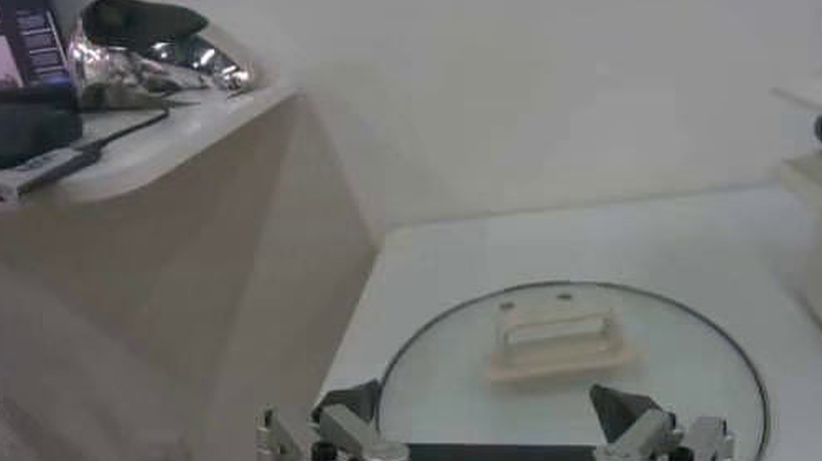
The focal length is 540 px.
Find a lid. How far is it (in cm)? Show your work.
Location: (491, 374)
Endpoints: (404, 346), (766, 403)
Size in the image = √((766 - 404)² + (403 - 346)²) = 366 px
Real size ≈ 27.8 cm
Distance from the camera = focal length × real size / size in the image = 540 × 27.8 / 366 = 41.0 cm
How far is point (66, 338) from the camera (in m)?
0.841
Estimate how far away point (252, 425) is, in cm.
90.3
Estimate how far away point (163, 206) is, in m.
0.718
